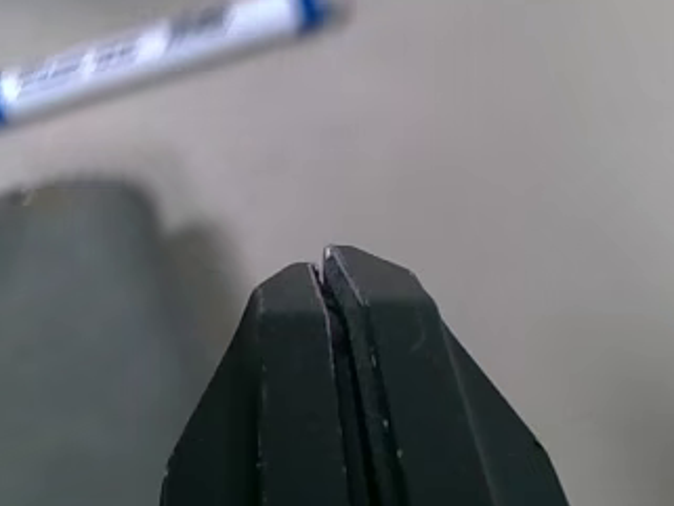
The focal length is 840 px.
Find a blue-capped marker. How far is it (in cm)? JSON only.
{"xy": [286, 9], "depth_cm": 22.3}
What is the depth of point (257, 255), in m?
0.201
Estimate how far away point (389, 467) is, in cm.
6.4
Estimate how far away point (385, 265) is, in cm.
9.0
